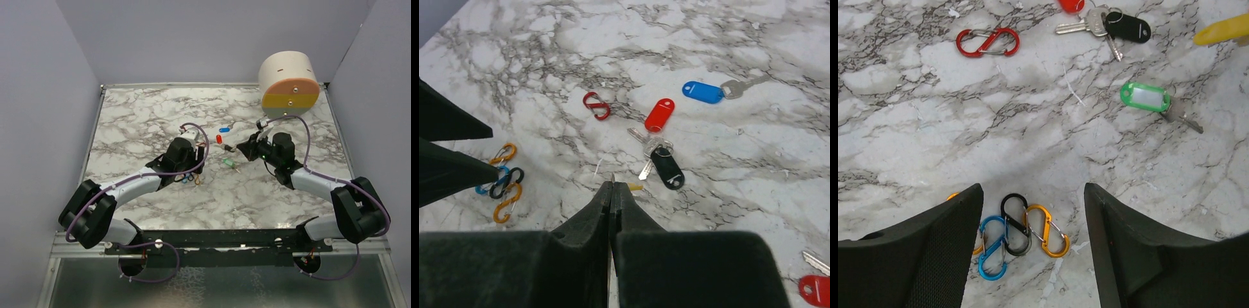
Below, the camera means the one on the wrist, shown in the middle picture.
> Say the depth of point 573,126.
Roughly 33.0 centimeters from the viewpoint.
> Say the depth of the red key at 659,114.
Roughly 29.4 centimeters from the viewpoint.
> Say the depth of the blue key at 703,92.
Roughly 29.1 centimeters from the viewpoint.
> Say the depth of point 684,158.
Roughly 26.9 centimeters from the viewpoint.
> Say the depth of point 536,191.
Roughly 30.6 centimeters from the viewpoint.
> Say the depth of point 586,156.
Roughly 30.5 centimeters from the viewpoint.
